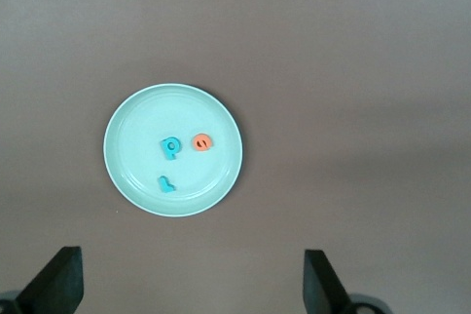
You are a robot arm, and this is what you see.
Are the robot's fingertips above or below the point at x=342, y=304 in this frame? Above
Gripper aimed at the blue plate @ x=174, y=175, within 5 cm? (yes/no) No
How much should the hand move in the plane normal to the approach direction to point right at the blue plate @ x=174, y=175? 5.6 cm to the left, 6.9 cm down
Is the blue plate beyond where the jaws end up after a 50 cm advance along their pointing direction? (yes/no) No
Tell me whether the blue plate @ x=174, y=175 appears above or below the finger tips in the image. Above
